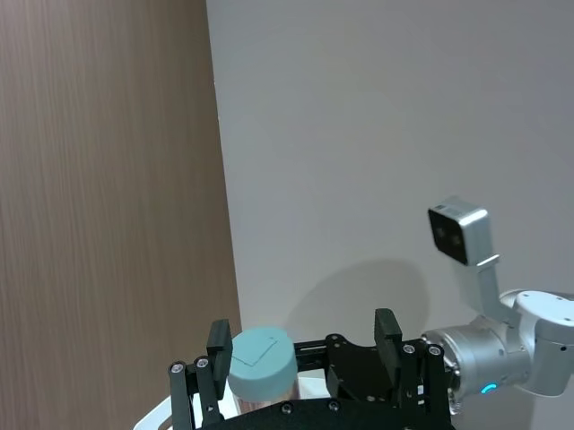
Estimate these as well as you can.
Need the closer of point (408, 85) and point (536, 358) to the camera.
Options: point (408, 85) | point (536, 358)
point (536, 358)
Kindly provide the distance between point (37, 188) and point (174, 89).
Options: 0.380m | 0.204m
0.380m
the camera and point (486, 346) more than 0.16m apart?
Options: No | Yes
Yes
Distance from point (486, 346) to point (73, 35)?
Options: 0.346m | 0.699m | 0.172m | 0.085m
0.699m
